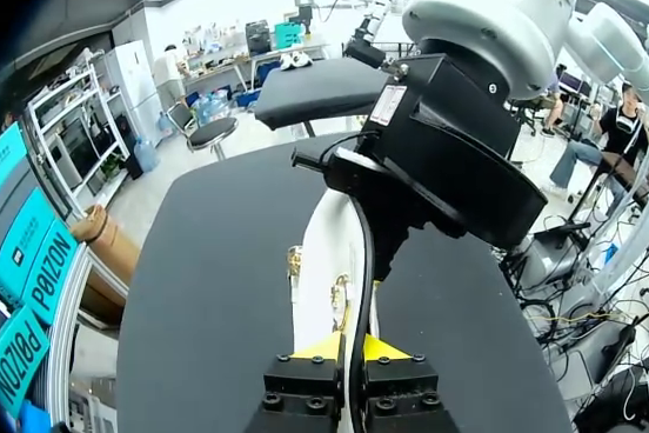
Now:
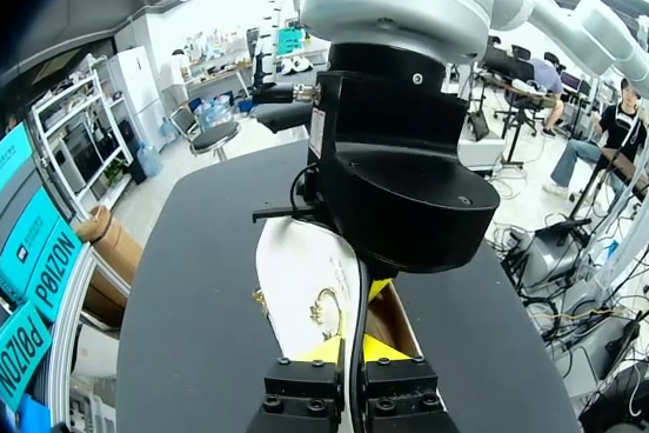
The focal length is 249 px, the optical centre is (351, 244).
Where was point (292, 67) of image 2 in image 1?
[291, 62]
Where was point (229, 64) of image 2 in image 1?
[228, 58]
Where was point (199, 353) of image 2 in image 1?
[200, 364]
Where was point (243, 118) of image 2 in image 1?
[241, 113]
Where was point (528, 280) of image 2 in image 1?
[526, 282]
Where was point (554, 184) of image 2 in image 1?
[553, 184]
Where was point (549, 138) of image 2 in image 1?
[548, 137]
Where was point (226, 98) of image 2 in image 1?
[224, 92]
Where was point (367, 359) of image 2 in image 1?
on the gripper
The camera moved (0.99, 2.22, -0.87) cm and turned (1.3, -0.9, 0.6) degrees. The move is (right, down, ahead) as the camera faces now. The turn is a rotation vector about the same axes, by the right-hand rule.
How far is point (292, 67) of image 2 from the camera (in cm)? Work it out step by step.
Match in image 1: (291, 62)
Lens distortion: too large to triangulate
Estimated depth ≈ 150.3 cm
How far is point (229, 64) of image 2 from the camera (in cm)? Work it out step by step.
Match in image 1: (228, 58)
Lens distortion: too large to triangulate
Estimated depth ≈ 321.7 cm
